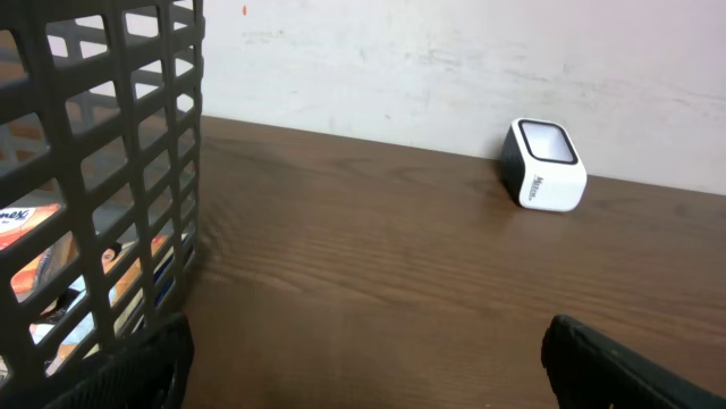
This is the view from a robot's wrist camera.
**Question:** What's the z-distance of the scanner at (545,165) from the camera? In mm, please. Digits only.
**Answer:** 478

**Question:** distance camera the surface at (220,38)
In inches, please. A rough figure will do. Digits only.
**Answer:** 22

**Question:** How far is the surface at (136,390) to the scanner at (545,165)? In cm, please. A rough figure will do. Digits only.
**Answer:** 50

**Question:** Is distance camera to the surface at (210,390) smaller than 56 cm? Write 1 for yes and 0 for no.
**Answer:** 1

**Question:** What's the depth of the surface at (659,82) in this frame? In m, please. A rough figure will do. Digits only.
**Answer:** 0.55

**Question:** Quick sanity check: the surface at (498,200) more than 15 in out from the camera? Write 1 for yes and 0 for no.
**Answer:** 1

